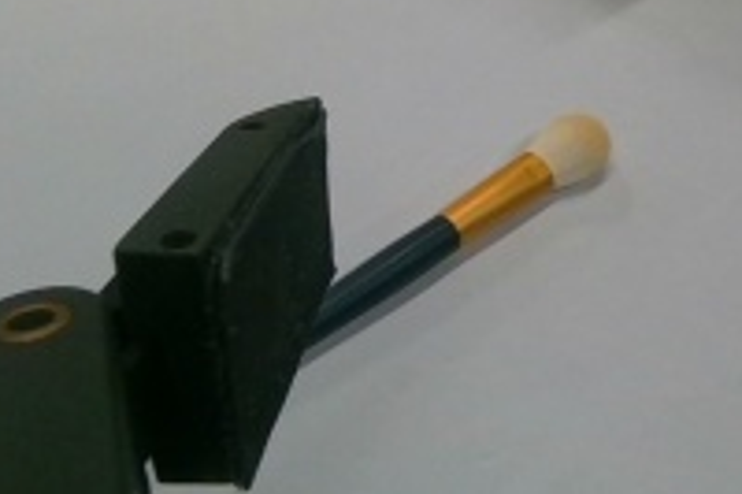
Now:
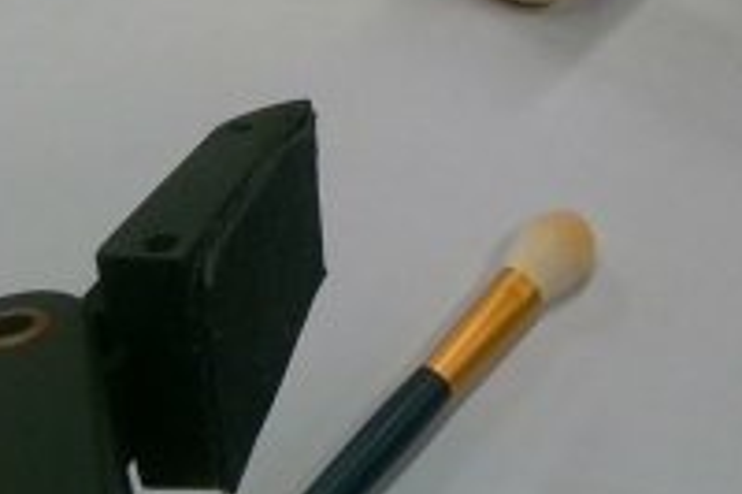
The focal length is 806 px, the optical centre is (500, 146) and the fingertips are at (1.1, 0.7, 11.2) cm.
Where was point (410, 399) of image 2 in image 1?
[422, 238]
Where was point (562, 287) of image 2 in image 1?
[575, 179]
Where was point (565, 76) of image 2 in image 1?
[606, 21]
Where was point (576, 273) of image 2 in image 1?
[590, 169]
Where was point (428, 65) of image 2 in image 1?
out of view
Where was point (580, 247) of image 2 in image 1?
[597, 146]
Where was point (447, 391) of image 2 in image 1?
[457, 241]
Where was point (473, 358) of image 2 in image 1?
[485, 217]
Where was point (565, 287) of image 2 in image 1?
[578, 180]
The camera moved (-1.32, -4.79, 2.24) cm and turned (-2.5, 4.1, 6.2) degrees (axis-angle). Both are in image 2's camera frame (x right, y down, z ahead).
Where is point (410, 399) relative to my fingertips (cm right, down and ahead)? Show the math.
In image 1: (422, 238)
Lens distortion: small
Without the rotation = (422, 238) rotated by (2.5, -4.1, -6.2) degrees = (372, 214)
Parallax in y = 214 - 399 = -185 px
Pixels from centre = 214 - 146 = 68 px
Depth = (focal length · move down - pixels from centre · move ahead) / parallax = (806 · (-4.79) - 68 · 2.24) / (-185) = (-3860.74 - 152.32) / (-185) = -4013.06 / (-185) = 21.7 cm
Right of the camera = (x - centre x) · depth / focal length = (410 - 500) · 21.7 / 806 = -2.4 cm
Down from the camera = (y - centre y) · depth / focal length = (399 - 146) · 21.7 / 806 = 6.8 cm
From the fingertips = (right, down, depth) - fingertips = (-2.4, 6.8, 21.7) - (1.1, 0.7, 11.2) = (-3.5, 6.1, 10.5) cm
Is that point where the fingertips would close? no
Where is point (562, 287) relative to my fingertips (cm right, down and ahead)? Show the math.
In image 1: (575, 179)
Lens distortion: small
Without the rotation = (575, 179) rotated by (2.5, -4.1, -6.2) degrees = (518, 139)
Parallax in y = 139 - 287 = -148 px
Pixels from centre = 139 - 146 = -7 px
Depth = (focal length · move down - pixels from centre · move ahead) / parallax = (806 · (-4.79) - (-7) · 2.24) / (-148) = (-3860.74 - (-15.68)) / (-148) = -3845.06 / (-148) = 26.0 cm
Right of the camera = (x - centre x) · depth / focal length = (562 - 500) · 26.0 / 806 = 2.0 cm
Down from the camera = (y - centre y) · depth / focal length = (287 - 146) · 26.0 / 806 = 4.5 cm
From the fingertips = (right, down, depth) - fingertips = (2.0, 4.5, 26.0) - (1.1, 0.7, 11.2) = (0.9, 3.8, 14.8) cm
Is that point where the fingertips would close? no
